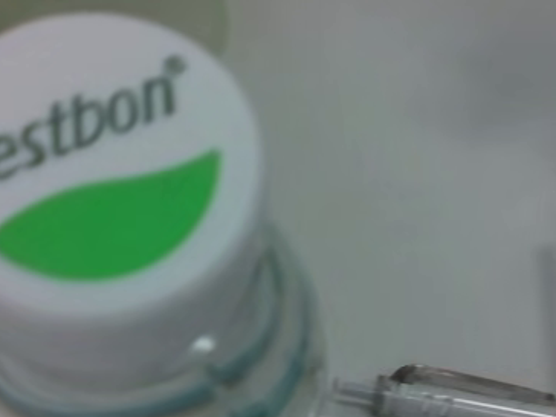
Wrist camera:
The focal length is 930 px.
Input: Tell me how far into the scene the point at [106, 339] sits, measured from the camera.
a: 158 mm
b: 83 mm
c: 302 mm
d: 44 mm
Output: b
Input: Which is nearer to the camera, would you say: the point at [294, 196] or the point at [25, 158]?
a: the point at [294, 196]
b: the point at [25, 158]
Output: b
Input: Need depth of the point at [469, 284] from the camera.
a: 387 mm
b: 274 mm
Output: b
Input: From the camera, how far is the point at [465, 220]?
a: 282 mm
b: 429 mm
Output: a
